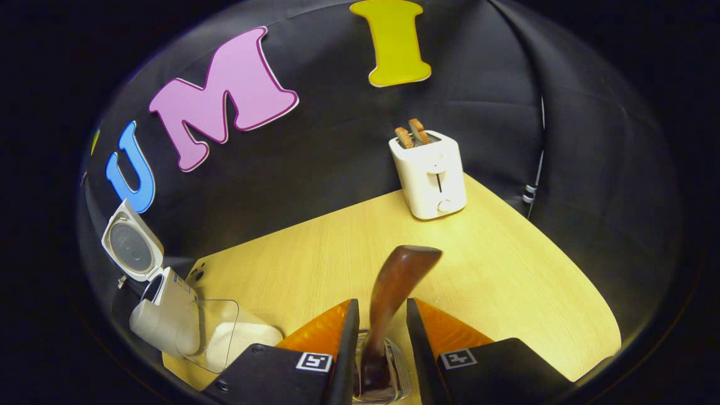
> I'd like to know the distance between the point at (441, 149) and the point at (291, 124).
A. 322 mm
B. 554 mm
A. 322 mm
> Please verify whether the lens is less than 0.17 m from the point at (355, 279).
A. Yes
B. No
B. No
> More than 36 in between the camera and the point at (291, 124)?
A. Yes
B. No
B. No
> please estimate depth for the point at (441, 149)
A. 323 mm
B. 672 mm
A. 323 mm
